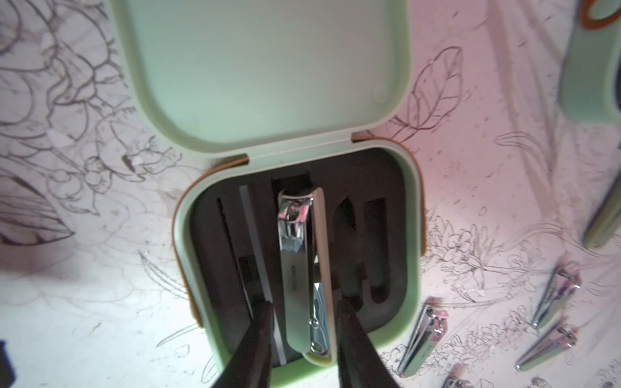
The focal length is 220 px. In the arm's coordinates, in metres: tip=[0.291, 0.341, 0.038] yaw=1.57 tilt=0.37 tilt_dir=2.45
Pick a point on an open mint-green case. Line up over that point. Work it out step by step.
Open mint-green case: at (414, 215)
Spot straight below the gripper: (305, 308)
Error right in the image ≈ 0.059 m
Error up in the image ≈ 0.035 m
Image right, in the arm's axes = (cos(yaw), sin(yaw)) = (cos(1.57), sin(1.57)) = (0.001, 1.000)
Image up, in the arm's axes = (-sin(yaw), cos(yaw)) = (-1.000, 0.001)
Move = error right × image right + error up × image up = 0.059 × (0.001, 1.000) + 0.035 × (-1.000, 0.001) = (-0.035, 0.059) m
Goal = tip + move = (0.291, 0.341) + (-0.035, 0.059) = (0.256, 0.400) m
Distance to move = √((-0.035)² + 0.059²) = 0.069 m
Lined up to begin with (within 0.02 m)? 0.069 ≥ 0.02, so no
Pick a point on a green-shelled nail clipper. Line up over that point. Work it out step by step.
Green-shelled nail clipper: at (295, 262)
Spot straight below the gripper: (305, 308)
Error right in the image ≈ -0.005 m
Error up in the image ≈ 0.021 m
Image right, in the arm's axes = (cos(yaw), sin(yaw)) = (cos(1.57), sin(1.57)) = (0.001, 1.000)
Image up, in the arm's axes = (-sin(yaw), cos(yaw)) = (-1.000, 0.001)
Move = error right × image right + error up × image up = -0.005 × (0.001, 1.000) + 0.021 × (-1.000, 0.001) = (-0.021, -0.005) m
Goal = tip + move = (0.291, 0.341) + (-0.021, -0.005) = (0.270, 0.336) m
Distance to move = √((-0.021)² + (-0.005)²) = 0.022 m
Lined up to begin with (within 0.02 m)? 0.022 ≥ 0.02, so no
